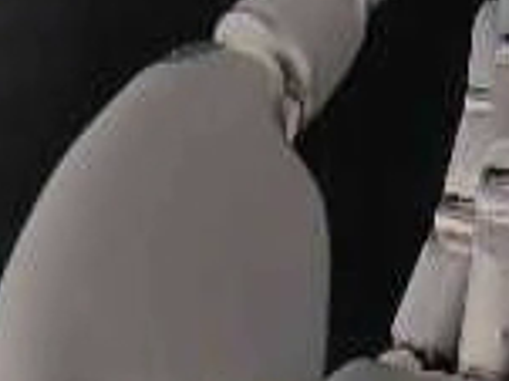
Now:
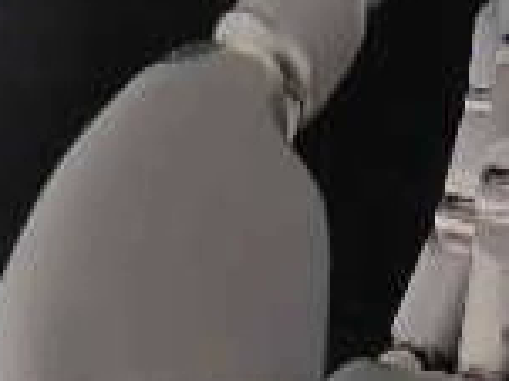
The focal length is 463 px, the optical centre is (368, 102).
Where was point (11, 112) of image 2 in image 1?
[12, 111]
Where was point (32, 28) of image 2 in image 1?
[32, 27]
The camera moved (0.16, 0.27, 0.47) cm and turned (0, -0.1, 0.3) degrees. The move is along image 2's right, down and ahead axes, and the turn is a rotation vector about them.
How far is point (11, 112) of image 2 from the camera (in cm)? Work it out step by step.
Same point in image 1: (12, 111)
Lens distortion: too large to triangulate
Estimated depth ≈ 93.5 cm
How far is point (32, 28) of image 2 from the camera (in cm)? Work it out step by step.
Same point in image 1: (32, 27)
Lens distortion: too large to triangulate
Estimated depth ≈ 101.4 cm
